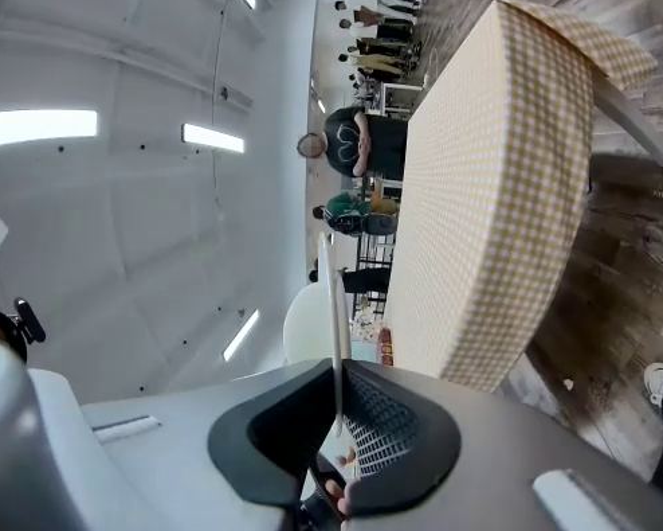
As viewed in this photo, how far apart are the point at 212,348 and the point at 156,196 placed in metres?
2.838

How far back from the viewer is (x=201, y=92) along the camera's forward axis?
7.304 feet

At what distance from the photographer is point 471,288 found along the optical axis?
276mm

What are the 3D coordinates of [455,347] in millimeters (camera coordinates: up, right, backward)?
(-152, 224, -321)

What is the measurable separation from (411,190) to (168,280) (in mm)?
3334

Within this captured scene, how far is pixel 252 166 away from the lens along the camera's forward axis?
12.419 ft

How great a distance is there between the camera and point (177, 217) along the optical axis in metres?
2.601

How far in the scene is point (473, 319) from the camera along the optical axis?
0.292m

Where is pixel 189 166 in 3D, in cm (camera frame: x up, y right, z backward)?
(149.0, -220.0, -257.6)

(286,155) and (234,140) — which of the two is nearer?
(234,140)

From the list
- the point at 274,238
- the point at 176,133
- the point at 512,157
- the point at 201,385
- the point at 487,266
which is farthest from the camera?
the point at 274,238

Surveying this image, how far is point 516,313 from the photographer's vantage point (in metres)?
0.268

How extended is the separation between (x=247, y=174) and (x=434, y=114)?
4230mm

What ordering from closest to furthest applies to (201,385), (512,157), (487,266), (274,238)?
(512,157)
(487,266)
(201,385)
(274,238)

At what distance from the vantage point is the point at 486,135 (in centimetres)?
22.1

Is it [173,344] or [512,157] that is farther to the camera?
[173,344]

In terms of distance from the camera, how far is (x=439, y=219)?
17.05 inches

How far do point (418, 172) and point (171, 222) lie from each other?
3.239 metres

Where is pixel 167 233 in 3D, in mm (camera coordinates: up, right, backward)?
(428, -2364, -2462)

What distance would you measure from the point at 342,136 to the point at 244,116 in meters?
3.308

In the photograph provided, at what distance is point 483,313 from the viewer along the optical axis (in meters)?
0.284

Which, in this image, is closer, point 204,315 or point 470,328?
point 470,328

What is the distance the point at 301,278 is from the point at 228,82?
424.1cm
